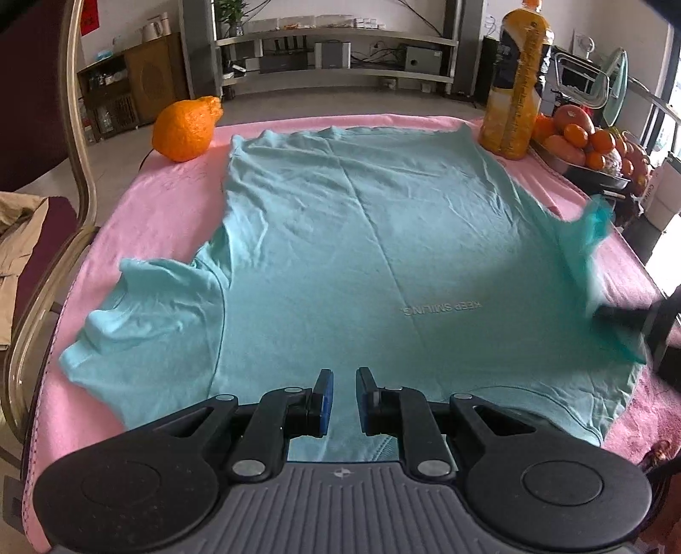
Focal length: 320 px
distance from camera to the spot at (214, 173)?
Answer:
36.7 cm
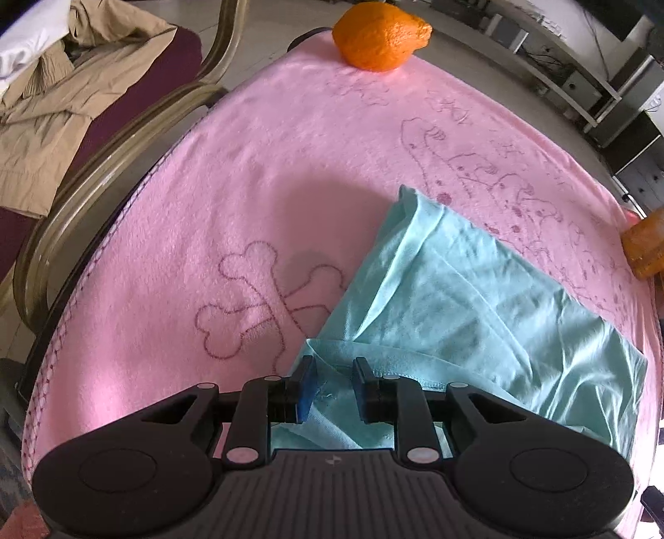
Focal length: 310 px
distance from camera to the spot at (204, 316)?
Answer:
16.4 cm
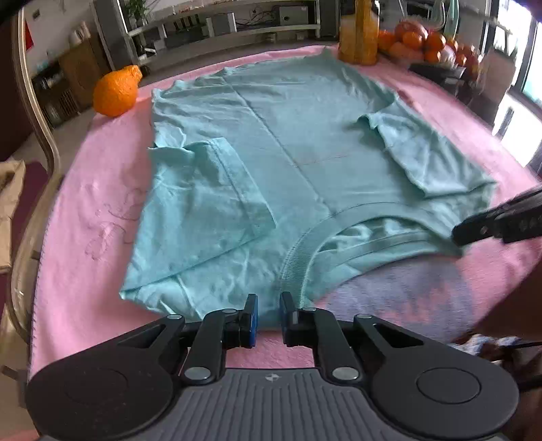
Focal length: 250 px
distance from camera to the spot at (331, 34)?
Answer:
190.3 cm
